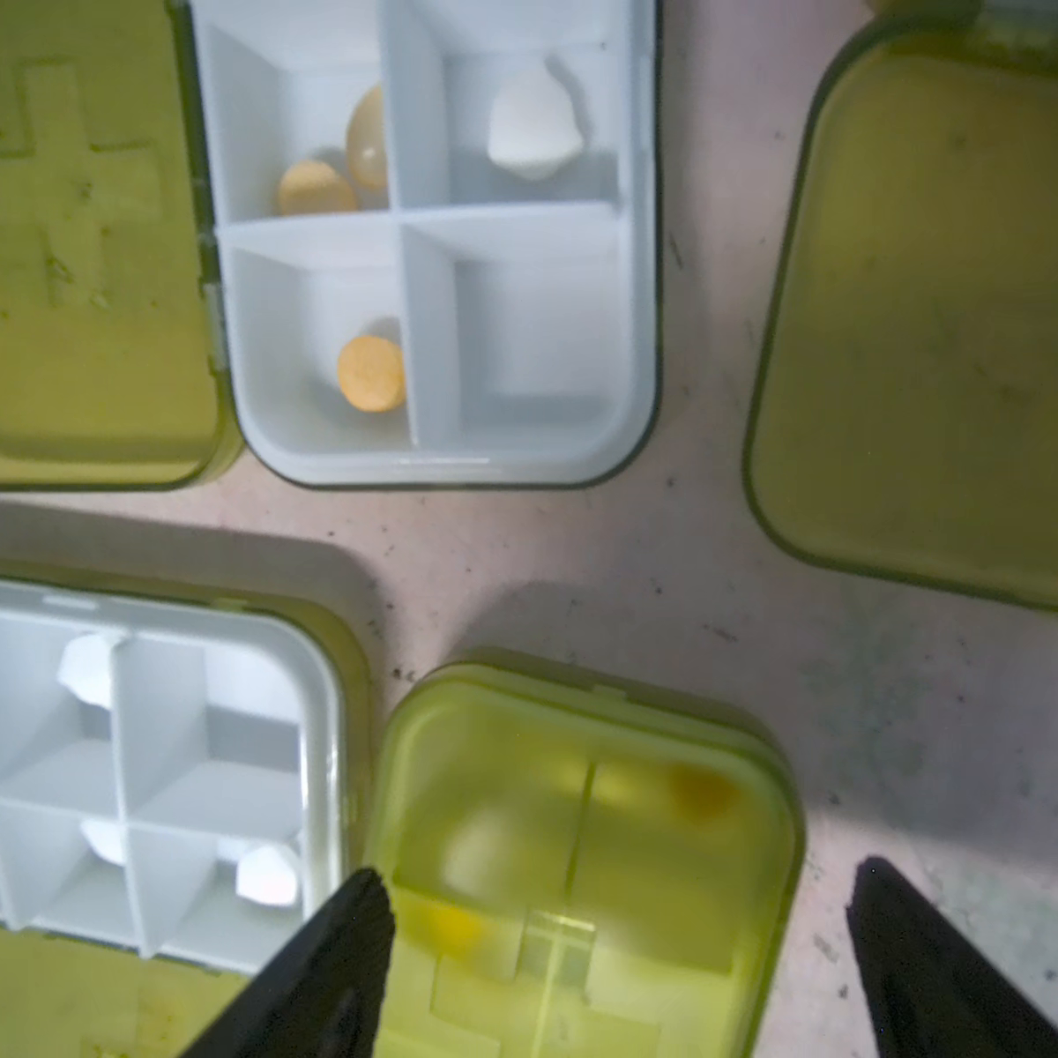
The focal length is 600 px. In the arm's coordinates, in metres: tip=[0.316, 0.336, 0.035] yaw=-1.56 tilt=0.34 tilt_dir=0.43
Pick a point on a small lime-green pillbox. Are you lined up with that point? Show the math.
Small lime-green pillbox: at (583, 823)
Spot straight below the gripper: (610, 866)
Gap right in the image ≈ -0.005 m
Gap up in the image ≈ 0.006 m
Image right, in the arm's axes = (cos(yaw), sin(yaw)) = (cos(-1.56), sin(-1.56)) = (0.011, -1.000)
Image up, in the arm's axes = (-sin(yaw), cos(yaw)) = (1.000, 0.011)
Move = gap right × image right + gap up × image up = -0.005 × (0.011, -1.000) + 0.006 × (1.000, 0.011) = (0.006, 0.005) m
Goal = tip + move = (0.316, 0.336) + (0.006, 0.005) = (0.322, 0.341) m
Distance to move = √(0.006² + 0.005²) = 0.008 m
Lined up (within 0.02 m)? 0.008 < 0.02, so yes
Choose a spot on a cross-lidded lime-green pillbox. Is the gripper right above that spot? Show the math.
Cross-lidded lime-green pillbox: at (433, 247)
Spot straight below the gripper: (610, 866)
Gap right in the image ≈ -0.029 m
Gap up in the image ≈ 0.092 m
Image right, in the arm's axes = (cos(yaw), sin(yaw)) = (cos(-1.56), sin(-1.56)) = (0.011, -1.000)
Image up, in the arm's axes = (-sin(yaw), cos(yaw)) = (1.000, 0.011)
Move = gap right × image right + gap up × image up = -0.029 × (0.011, -1.000) + 0.092 × (1.000, 0.011) = (0.092, 0.030) m
Goal = tip + move = (0.316, 0.336) + (0.092, 0.030) = (0.408, 0.366) m
Distance to move = √(0.092² + 0.030²) = 0.097 m
Lined up (within 0.02 m)? 0.097 ≥ 0.02, so no
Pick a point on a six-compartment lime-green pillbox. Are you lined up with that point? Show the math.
Six-compartment lime-green pillbox: at (92, 750)
Spot straight below the gripper: (610, 866)
Gap right in the image ≈ -0.111 m
Gap up in the image ≈ 0.005 m
Image right, in the arm's axes = (cos(yaw), sin(yaw)) = (cos(-1.56), sin(-1.56)) = (0.011, -1.000)
Image up, in the arm's axes = (-sin(yaw), cos(yaw)) = (1.000, 0.011)
Move = gap right × image right + gap up × image up = -0.111 × (0.011, -1.000) + 0.005 × (1.000, 0.011) = (0.004, 0.111) m
Goal = tip + move = (0.316, 0.336) + (0.004, 0.111) = (0.320, 0.447) m
Distance to move = √(0.004² + 0.111²) = 0.111 m
Lined up (within 0.02 m)? 0.111 ≥ 0.02, so no
